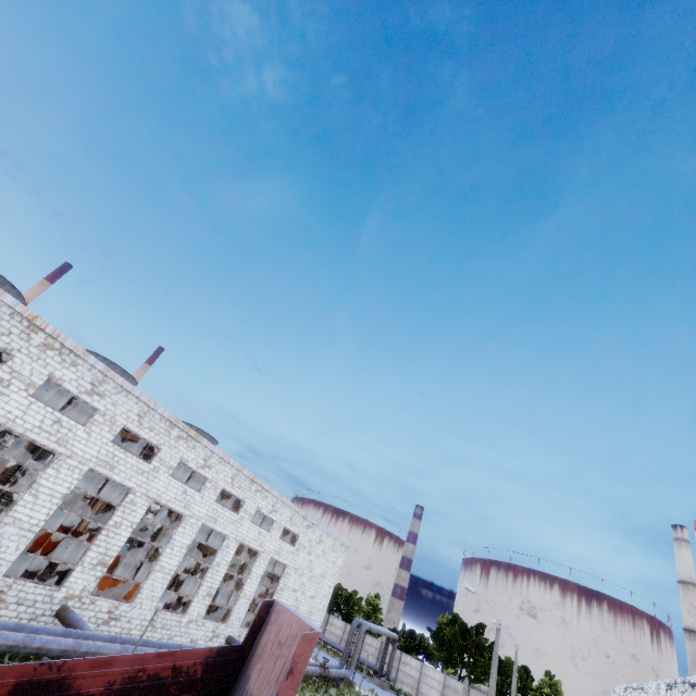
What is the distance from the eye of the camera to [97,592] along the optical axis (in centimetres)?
2127

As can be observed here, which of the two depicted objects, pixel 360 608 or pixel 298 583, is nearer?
pixel 298 583

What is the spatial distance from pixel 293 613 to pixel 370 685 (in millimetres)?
44064

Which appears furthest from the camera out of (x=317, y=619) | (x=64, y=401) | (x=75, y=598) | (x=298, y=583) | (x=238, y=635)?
(x=317, y=619)

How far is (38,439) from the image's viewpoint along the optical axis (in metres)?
16.4

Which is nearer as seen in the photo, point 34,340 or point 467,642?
point 34,340

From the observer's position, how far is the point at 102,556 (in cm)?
1888

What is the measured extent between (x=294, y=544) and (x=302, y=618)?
27512 mm

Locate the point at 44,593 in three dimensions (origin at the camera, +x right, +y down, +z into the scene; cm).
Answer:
(-1463, 1180, 1675)

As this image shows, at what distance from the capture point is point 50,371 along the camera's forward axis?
16.7m

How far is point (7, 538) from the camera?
15.6 meters

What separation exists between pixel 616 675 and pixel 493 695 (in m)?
96.6

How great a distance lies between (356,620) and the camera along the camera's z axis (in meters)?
36.7

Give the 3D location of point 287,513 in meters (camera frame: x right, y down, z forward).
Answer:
(-5.50, 15.12, 31.73)

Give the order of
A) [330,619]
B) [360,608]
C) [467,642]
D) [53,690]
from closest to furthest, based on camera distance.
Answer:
[53,690] < [467,642] < [330,619] < [360,608]

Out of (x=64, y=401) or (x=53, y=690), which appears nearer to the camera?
(x=53, y=690)

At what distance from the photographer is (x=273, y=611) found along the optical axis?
9648 millimetres

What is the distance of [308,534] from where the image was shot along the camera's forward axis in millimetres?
34438

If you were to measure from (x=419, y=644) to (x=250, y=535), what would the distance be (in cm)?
3716

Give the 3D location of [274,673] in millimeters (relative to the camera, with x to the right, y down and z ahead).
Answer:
(-1659, 7363, 7867)

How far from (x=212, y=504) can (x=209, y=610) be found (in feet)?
50.0

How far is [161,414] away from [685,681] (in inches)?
923

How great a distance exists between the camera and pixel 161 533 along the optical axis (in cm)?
4031
